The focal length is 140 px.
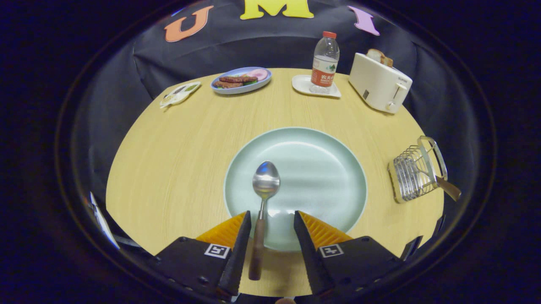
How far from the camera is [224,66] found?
1.692 feet

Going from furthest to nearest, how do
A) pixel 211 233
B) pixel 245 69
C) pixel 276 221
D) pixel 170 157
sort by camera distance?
pixel 245 69 → pixel 170 157 → pixel 276 221 → pixel 211 233

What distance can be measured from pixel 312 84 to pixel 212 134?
296 mm

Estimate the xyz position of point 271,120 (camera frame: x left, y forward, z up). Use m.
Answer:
(0.007, 0.276, 0.082)

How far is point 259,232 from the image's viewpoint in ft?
0.431

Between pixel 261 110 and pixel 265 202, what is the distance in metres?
0.226

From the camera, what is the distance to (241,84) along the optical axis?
33.9cm

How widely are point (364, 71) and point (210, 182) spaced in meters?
0.503

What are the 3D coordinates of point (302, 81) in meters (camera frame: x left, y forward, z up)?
(-0.090, 0.371, 0.268)

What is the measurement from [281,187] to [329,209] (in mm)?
79

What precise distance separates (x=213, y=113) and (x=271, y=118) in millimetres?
150

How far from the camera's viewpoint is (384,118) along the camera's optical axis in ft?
0.932

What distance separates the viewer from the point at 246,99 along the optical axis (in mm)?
330

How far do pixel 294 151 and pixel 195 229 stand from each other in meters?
0.220

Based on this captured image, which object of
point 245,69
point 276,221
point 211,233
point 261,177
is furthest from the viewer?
point 245,69

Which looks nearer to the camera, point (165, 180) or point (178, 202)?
point (178, 202)

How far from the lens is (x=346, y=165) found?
7.75 inches

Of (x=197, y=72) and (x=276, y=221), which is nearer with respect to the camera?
(x=276, y=221)

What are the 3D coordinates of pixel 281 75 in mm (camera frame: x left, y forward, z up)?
(-27, 422, 336)

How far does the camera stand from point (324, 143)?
8.56 inches

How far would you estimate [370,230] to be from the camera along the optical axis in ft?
0.446

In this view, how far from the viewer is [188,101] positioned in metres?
0.354

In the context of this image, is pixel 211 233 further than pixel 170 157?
No
